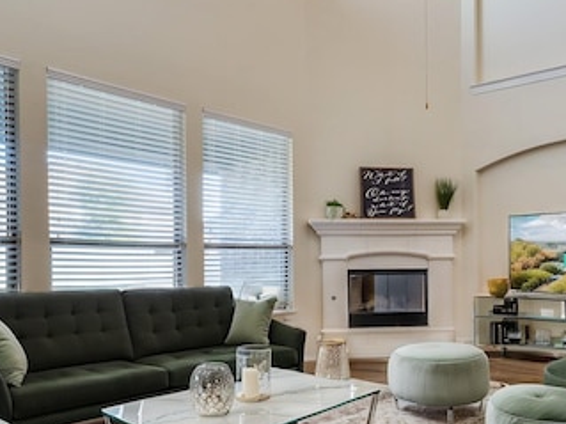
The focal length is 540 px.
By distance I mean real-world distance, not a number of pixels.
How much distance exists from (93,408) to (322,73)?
4504mm

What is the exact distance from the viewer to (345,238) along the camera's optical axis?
614 centimetres

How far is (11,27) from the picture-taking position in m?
4.45

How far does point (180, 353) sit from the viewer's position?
417cm

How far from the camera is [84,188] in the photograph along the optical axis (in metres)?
4.73

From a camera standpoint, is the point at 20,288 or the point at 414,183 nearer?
the point at 20,288

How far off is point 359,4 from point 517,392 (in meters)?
5.35

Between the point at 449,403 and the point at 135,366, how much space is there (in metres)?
2.13

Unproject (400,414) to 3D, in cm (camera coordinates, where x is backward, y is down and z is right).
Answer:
(-363, 145, 84)

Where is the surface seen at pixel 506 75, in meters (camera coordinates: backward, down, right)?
(-6.30, -1.64, 2.71)

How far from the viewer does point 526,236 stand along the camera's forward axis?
5.87m

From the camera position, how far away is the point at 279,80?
615 centimetres

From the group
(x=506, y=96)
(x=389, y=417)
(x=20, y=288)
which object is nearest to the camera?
(x=389, y=417)

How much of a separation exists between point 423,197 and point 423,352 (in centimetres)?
313

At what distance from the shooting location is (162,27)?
17.4ft

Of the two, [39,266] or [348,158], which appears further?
[348,158]

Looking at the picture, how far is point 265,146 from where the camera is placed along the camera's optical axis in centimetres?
601

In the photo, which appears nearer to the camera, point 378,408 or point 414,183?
point 378,408

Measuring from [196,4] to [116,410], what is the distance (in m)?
4.07

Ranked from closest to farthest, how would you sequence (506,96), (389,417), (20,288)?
1. (389,417)
2. (20,288)
3. (506,96)

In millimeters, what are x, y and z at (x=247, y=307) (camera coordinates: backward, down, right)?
(-4541, 816, -277)

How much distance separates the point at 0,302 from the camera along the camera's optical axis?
3.68m

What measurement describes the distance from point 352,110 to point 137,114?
8.31 ft
